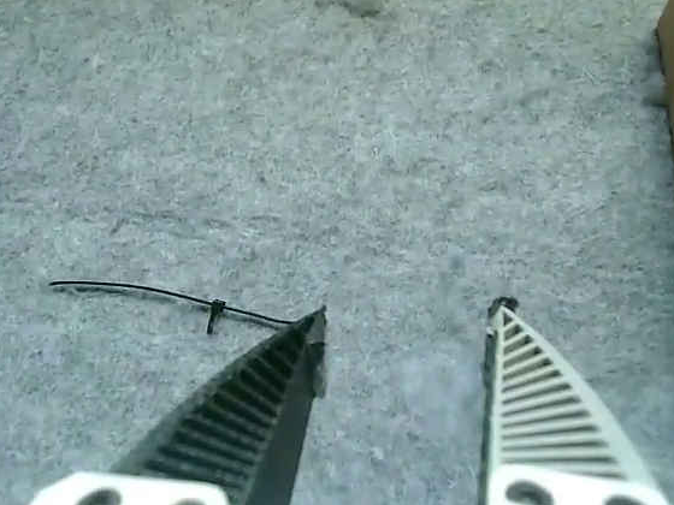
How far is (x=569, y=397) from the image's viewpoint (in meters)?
0.096

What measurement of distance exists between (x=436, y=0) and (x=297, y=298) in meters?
0.154

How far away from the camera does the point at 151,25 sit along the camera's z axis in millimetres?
271

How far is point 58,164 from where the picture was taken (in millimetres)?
254

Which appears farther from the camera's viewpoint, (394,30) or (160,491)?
(394,30)

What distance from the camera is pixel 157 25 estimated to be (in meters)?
0.270

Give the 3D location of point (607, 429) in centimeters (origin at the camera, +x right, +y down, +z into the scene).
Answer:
(4.4, 2.9, 8.8)

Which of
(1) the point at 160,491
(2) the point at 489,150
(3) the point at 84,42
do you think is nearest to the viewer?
(1) the point at 160,491

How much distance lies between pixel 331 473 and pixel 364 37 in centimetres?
18.8

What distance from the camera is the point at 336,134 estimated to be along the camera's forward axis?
23.9 centimetres

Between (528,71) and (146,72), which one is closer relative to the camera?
(528,71)

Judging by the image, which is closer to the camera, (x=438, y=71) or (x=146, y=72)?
(x=438, y=71)

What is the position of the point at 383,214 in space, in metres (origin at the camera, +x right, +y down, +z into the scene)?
(0.019, -0.016, 0.225)

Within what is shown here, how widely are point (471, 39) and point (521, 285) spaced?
0.115 meters

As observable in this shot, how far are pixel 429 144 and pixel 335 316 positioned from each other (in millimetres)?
84

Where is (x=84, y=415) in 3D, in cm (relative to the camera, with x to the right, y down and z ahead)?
(-10.0, 6.5, 21.7)

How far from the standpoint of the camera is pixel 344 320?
21.5 cm

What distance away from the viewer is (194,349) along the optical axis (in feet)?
0.720

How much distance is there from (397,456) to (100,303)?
0.136m

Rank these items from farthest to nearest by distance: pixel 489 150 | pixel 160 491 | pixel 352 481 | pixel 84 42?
pixel 84 42, pixel 489 150, pixel 352 481, pixel 160 491

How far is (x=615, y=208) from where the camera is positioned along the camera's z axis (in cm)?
21.4

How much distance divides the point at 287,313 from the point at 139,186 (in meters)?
0.091

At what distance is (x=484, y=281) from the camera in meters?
0.212
